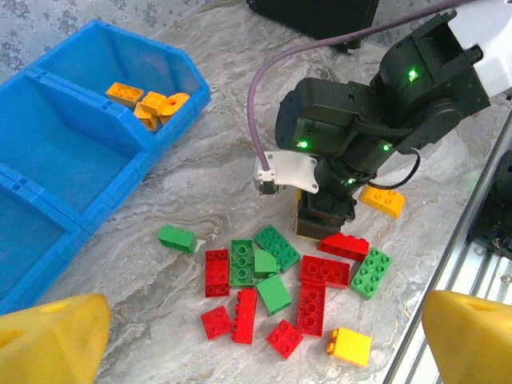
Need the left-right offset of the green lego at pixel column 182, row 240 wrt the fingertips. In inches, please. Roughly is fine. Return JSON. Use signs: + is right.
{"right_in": -4}

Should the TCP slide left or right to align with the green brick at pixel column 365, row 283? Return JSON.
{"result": "right"}

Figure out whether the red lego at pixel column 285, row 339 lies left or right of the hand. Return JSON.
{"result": "right"}

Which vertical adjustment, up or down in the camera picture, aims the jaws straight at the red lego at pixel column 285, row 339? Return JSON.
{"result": "down"}

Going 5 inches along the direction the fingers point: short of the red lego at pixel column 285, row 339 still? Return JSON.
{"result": true}

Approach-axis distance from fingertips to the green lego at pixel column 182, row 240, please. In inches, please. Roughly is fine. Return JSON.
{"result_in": 11}

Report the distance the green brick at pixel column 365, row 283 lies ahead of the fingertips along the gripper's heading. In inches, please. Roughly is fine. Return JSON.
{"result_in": 10}

